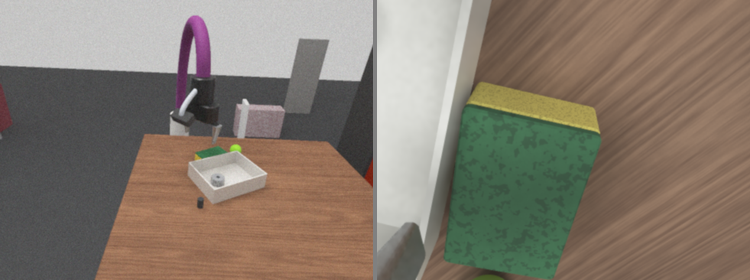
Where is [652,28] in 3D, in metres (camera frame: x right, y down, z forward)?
(0.043, -0.054, 0.174)

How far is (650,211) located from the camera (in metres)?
0.23

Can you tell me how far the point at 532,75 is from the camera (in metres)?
0.18

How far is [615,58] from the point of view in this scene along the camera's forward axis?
0.18m

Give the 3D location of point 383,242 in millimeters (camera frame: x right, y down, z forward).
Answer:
(-111, 63, 217)

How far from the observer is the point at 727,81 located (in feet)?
0.61

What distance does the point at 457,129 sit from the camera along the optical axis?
179 millimetres

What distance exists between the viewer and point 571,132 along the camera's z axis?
0.529 ft

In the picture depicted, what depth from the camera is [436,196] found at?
17.4cm

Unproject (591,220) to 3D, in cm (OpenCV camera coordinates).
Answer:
(1.8, 5.2, 23.2)

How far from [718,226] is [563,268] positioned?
10.8 centimetres

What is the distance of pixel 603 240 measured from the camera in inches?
9.49

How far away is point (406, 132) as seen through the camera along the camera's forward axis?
197mm
